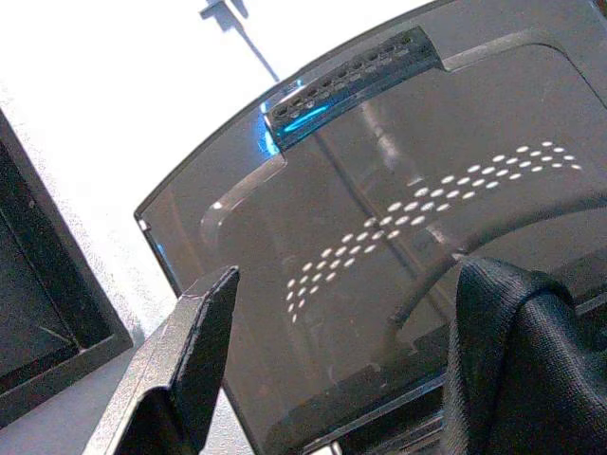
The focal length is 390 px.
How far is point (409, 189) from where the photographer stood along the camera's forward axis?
319 millimetres

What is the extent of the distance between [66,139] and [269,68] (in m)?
0.30

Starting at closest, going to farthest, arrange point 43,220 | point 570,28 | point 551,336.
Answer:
point 551,336 < point 570,28 < point 43,220

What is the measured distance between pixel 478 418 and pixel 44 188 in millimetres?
569

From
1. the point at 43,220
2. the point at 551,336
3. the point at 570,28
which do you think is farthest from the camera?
the point at 43,220

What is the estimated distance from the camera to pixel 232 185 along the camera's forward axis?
331 mm

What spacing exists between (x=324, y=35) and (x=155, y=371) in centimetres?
49.1

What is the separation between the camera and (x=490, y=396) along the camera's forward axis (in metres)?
0.08

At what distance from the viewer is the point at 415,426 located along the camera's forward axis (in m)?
0.31

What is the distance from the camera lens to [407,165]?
12.50 inches

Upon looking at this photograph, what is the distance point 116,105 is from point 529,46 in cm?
48.2

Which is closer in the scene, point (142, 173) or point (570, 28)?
point (570, 28)

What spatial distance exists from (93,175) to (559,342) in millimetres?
563

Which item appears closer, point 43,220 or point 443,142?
point 443,142

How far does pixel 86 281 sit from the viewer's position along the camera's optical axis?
1.520 feet

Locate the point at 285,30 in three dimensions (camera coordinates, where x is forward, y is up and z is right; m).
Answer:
(0.483, 0.243, -0.023)

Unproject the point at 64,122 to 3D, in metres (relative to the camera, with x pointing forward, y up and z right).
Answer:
(0.523, 0.137, -0.330)

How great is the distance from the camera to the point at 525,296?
71 mm

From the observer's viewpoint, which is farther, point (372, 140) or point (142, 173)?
point (142, 173)

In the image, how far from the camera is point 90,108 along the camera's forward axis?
51.7 cm

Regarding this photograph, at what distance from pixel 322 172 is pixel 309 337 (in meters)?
0.14

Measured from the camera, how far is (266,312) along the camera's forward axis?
0.33 meters

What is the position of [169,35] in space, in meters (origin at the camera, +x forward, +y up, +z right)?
(0.501, 0.246, -0.177)
